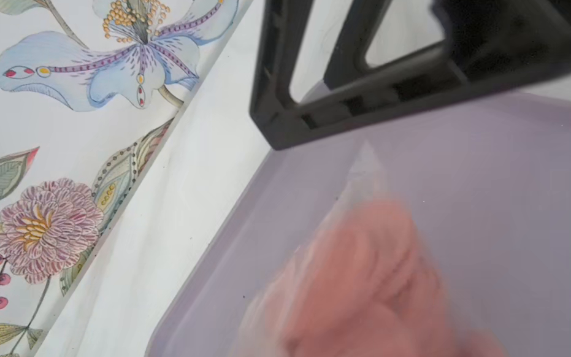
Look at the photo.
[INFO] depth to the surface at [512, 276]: 165 mm.
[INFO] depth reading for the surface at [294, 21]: 89 mm.
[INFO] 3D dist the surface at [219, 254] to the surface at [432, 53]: 199 mm.
